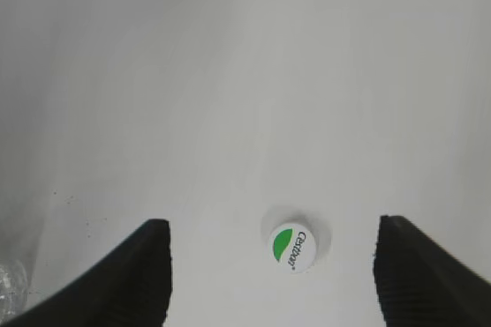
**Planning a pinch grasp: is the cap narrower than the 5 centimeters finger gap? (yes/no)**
Yes

